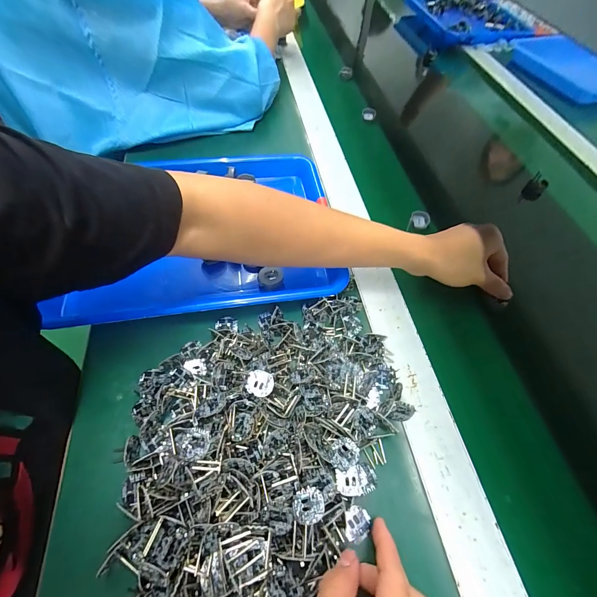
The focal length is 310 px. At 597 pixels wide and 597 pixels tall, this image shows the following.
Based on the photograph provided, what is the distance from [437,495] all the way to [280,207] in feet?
0.925

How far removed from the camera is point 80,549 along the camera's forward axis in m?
0.231

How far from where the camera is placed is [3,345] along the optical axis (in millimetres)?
200

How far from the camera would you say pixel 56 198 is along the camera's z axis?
176 millimetres

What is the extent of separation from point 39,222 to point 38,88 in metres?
0.464

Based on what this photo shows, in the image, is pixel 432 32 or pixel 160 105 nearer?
pixel 160 105

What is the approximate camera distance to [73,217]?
184 mm

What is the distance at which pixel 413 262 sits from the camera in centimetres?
32.2

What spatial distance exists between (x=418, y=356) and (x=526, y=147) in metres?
1.235

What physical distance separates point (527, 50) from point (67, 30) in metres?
0.951

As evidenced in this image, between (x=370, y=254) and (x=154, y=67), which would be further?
(x=154, y=67)

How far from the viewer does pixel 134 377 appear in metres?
0.301

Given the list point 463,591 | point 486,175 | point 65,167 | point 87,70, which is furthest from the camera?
point 486,175

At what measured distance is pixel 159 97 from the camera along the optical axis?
484mm

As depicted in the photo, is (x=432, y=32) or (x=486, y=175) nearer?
(x=432, y=32)

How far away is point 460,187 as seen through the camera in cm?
135.3

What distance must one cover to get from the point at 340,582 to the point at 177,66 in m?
0.623

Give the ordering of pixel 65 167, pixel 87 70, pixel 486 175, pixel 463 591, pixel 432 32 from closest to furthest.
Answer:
pixel 65 167 < pixel 463 591 < pixel 87 70 < pixel 432 32 < pixel 486 175

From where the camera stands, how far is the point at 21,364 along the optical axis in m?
0.224

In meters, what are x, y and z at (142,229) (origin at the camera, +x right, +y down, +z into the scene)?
(-0.113, -0.050, 0.222)

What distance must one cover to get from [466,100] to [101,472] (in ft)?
4.493

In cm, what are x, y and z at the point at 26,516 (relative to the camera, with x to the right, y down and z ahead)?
(-21.3, 17.1, 24.1)

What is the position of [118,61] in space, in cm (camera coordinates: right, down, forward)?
(-26.2, -34.4, 44.7)
